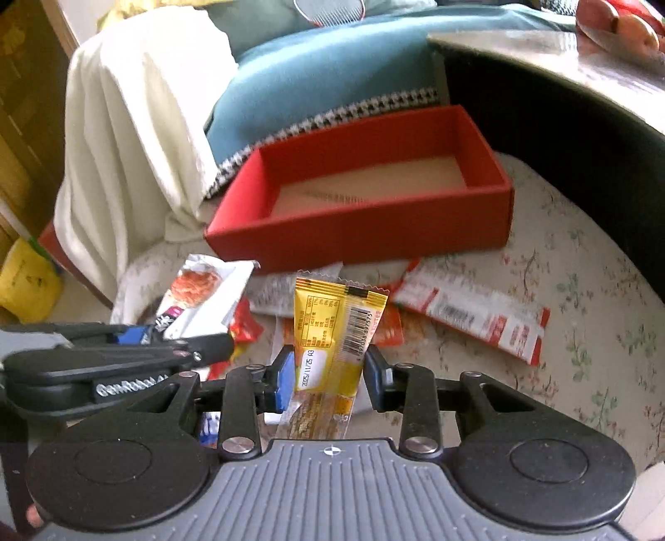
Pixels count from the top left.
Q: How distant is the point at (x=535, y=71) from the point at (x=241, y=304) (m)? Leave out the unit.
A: 0.38
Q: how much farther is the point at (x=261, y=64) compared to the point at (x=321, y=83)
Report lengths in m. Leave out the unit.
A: 0.07
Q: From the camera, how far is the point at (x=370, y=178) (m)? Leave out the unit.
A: 0.38
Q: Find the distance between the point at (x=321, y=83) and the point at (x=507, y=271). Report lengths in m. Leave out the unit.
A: 0.34
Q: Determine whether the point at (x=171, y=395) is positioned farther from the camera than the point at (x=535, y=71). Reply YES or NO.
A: NO
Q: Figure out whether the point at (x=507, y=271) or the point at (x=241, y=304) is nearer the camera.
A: point at (x=507, y=271)
